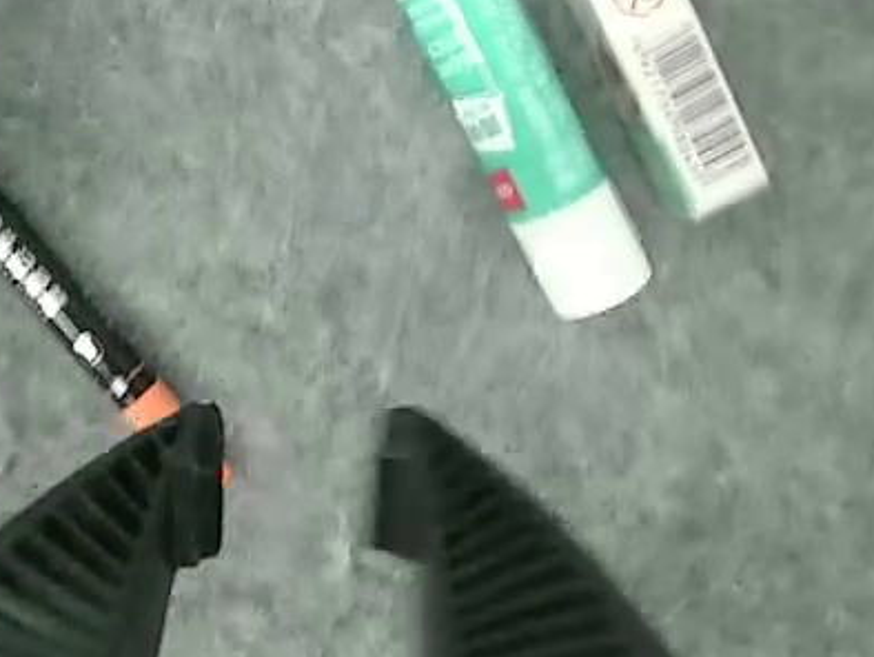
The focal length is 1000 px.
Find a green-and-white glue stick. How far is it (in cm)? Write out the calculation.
Location: (509, 100)
Endpoints: (465, 129), (560, 81)
Span in pixels = √((560 - 465)² + (129 - 81)²) = 106 px
Physical span ≈ 1.9 cm
Depth = focal length · physical span / span in pixels = 1000 · 1.9 / 106 = 17.9 cm
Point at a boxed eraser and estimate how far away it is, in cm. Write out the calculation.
Location: (653, 52)
Endpoints: (620, 76), (704, 35)
Span in pixels = √((704 - 620)² + (76 - 35)²) = 93 px
Physical span ≈ 1.6 cm
Depth = focal length · physical span / span in pixels = 1000 · 1.6 / 93 = 17.2 cm
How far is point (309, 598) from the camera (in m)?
0.22
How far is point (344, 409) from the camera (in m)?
0.21
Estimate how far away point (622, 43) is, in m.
0.18
